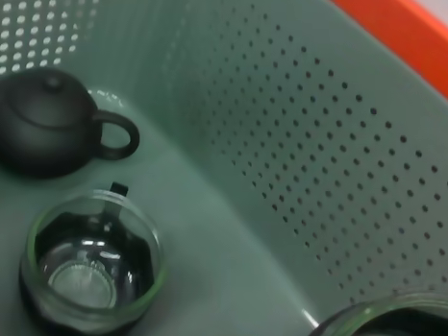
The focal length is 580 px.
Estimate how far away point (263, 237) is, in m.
0.39
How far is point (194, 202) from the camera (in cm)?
40.3
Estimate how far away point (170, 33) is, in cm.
39.9
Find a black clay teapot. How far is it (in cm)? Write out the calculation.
Location: (38, 118)
Opposite edges: (48, 69), (61, 175)
Size in pixels = sqrt((61 - 48)^2 + (175 - 69)^2) = 107 px
Real size: about 6.7 cm
Depth = focal length * real size / size in pixels = 580 * 6.7 / 107 = 36.3 cm
